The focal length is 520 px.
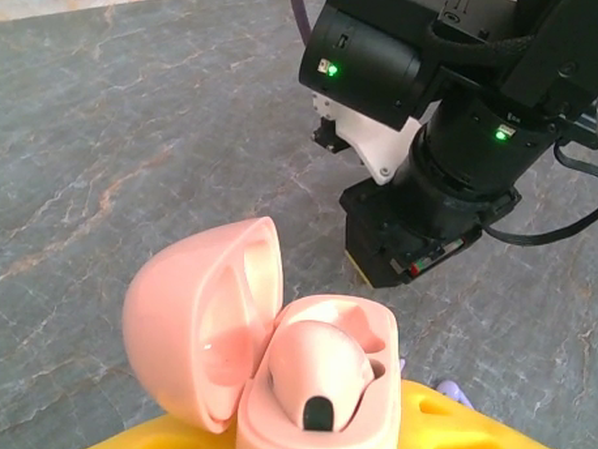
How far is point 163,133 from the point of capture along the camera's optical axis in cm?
46.5

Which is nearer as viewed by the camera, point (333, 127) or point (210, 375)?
point (210, 375)

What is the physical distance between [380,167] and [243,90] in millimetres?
248

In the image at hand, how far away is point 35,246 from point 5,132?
12.8 centimetres

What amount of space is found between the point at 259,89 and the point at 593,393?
1.308ft

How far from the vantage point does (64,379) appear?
317 millimetres

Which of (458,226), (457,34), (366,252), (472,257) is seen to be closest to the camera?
(457,34)

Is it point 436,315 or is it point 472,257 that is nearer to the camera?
point 436,315

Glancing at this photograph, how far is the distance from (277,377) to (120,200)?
374mm

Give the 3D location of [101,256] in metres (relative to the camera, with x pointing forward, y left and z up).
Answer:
(0.375, 0.143, -0.023)

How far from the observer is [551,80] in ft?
0.630

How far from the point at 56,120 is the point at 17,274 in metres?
0.162

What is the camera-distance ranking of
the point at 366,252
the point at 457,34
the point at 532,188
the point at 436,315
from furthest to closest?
the point at 532,188 → the point at 436,315 → the point at 366,252 → the point at 457,34

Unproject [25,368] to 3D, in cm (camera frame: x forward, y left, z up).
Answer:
(31.7, 16.8, -8.9)

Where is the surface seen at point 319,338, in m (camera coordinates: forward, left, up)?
(0.067, -0.003, -0.015)

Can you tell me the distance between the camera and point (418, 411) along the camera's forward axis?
2.89 inches

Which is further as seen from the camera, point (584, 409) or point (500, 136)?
point (584, 409)

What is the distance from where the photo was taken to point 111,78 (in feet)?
1.648

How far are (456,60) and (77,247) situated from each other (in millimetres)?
291

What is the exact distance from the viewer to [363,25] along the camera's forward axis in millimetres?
234

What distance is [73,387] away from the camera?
31.5 cm

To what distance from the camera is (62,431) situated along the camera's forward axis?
0.979 ft

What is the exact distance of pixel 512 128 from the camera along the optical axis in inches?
8.83
